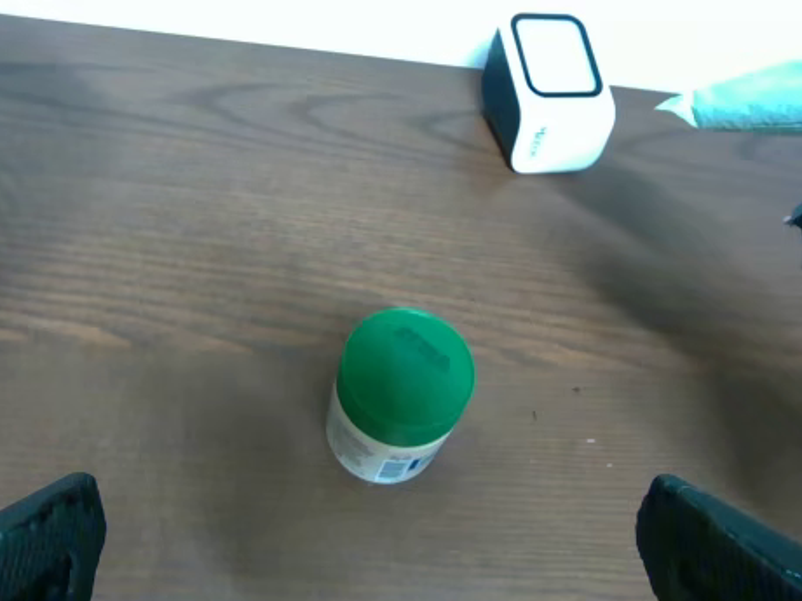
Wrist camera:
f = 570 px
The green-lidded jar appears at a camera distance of 265 mm.
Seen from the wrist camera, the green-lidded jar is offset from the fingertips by 17 mm right.
